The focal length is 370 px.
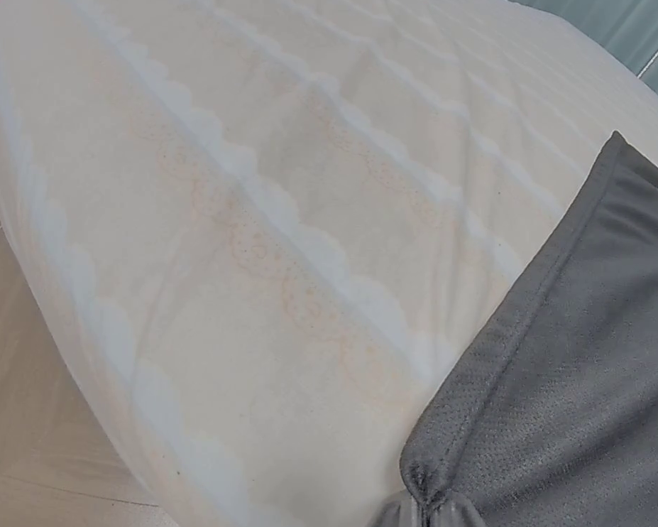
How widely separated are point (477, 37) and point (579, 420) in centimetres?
43.7

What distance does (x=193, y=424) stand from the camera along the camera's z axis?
106 millimetres

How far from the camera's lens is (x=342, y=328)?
12.6 centimetres

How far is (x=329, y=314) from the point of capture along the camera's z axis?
0.420ft

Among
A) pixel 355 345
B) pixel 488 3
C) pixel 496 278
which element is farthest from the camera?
pixel 488 3

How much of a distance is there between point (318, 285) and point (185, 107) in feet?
0.375

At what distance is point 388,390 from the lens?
0.115m

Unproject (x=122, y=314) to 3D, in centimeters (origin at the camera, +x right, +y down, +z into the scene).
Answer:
(-7.0, 1.5, 12.1)

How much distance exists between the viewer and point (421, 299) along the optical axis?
13.9 centimetres

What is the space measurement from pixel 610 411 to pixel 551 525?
0.186 ft

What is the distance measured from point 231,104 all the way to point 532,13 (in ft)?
3.126

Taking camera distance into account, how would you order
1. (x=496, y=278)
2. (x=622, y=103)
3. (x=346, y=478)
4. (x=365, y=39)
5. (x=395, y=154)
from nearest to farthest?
(x=346, y=478) → (x=496, y=278) → (x=395, y=154) → (x=365, y=39) → (x=622, y=103)

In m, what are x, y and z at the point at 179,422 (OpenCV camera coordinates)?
(-0.047, 0.046, 0.106)

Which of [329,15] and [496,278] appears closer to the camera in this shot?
[496,278]

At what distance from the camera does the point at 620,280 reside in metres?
0.162

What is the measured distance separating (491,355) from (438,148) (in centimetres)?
12.9

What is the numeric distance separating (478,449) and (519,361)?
4.1 cm

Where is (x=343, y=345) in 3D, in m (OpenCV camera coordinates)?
(0.004, 0.027, 0.122)

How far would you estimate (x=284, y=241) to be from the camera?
0.142 metres

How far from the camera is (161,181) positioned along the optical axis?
0.148 meters

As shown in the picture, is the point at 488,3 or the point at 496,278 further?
the point at 488,3

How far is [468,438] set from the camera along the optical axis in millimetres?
101

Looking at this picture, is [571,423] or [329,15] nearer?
[571,423]
